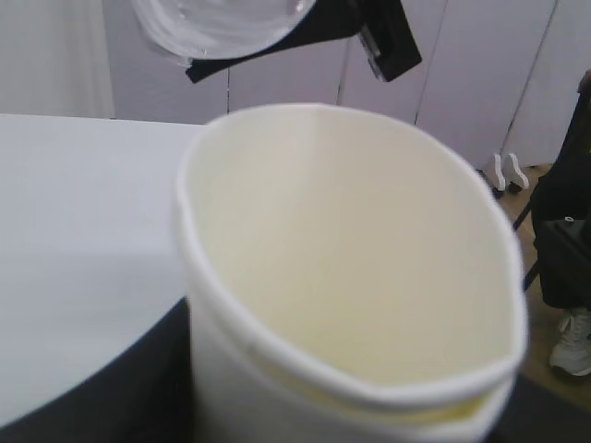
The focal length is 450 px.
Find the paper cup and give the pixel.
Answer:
(351,268)

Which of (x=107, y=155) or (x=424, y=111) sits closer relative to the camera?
(x=107, y=155)

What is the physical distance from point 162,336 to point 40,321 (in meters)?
0.215

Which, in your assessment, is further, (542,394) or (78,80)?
(78,80)

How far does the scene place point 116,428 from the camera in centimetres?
6.4

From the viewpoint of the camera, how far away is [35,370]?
0.239m

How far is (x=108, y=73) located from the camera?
4.509 ft

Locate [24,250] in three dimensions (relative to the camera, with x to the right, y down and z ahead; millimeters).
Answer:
(-186, 30, 314)

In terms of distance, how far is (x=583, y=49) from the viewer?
1735 mm

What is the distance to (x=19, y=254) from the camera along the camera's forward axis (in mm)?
311

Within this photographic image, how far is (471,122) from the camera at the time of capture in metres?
1.817

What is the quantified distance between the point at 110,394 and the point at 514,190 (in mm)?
2055

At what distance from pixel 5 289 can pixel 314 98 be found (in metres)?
1.406

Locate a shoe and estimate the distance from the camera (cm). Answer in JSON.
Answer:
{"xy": [573, 341], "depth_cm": 116.5}

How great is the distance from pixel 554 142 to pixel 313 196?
2172mm

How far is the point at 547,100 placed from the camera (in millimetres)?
1833

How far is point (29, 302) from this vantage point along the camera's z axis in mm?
277

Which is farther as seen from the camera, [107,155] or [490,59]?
[490,59]

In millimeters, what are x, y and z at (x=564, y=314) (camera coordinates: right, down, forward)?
(694, 279, 1183)
